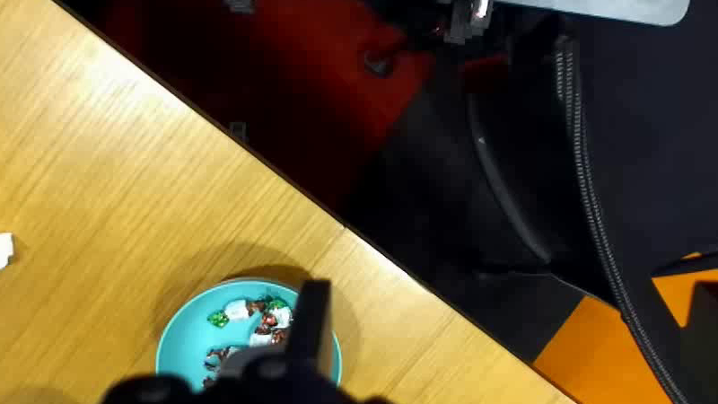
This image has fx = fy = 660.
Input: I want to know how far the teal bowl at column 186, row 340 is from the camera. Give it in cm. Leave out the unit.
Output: 63.5
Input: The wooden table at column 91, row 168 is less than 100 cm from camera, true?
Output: Yep.
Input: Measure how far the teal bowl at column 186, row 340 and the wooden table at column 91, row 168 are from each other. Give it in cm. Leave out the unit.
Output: 18.2
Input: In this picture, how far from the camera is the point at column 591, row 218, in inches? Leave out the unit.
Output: 21.0
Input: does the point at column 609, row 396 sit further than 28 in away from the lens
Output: Yep.
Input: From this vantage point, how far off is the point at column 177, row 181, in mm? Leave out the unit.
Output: 620
